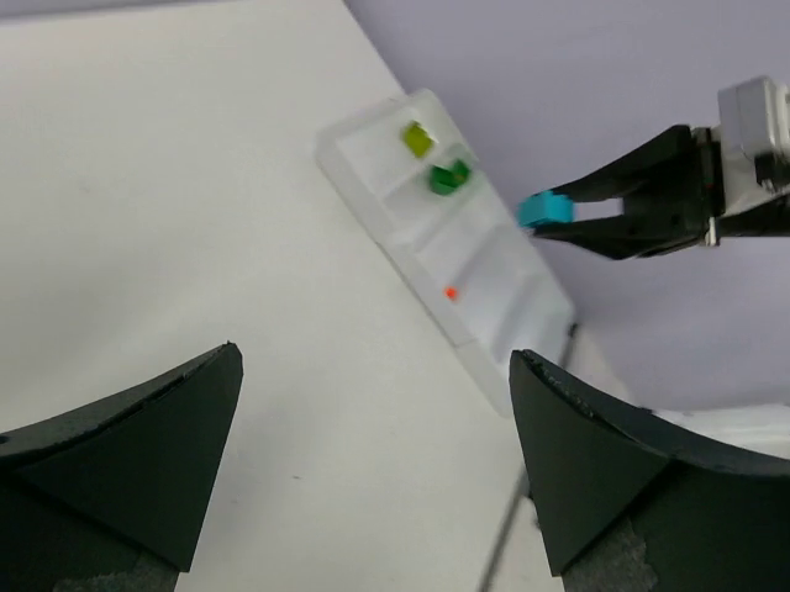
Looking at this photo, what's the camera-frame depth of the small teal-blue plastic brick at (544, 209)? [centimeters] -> 38 cm
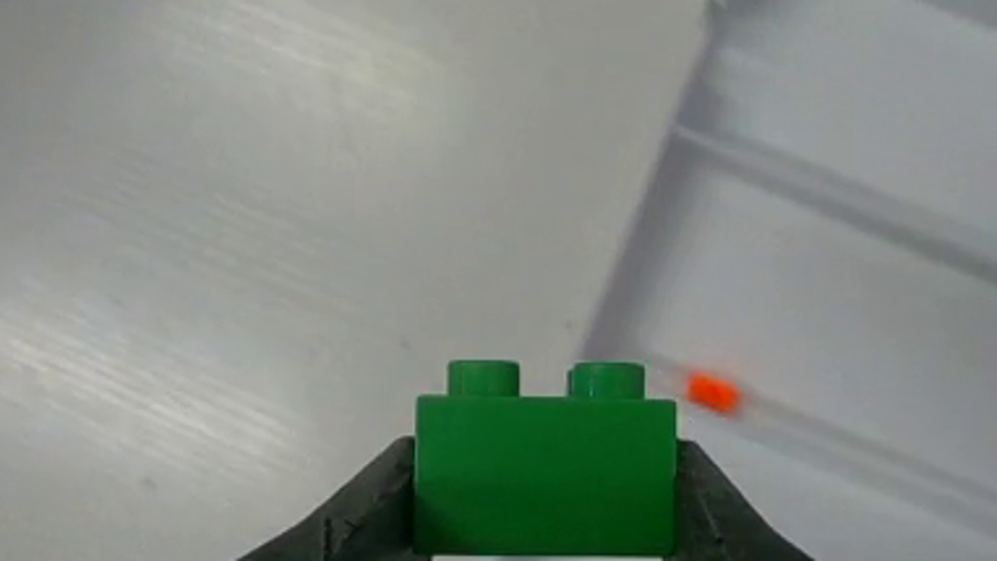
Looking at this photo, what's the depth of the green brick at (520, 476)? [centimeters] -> 13 cm
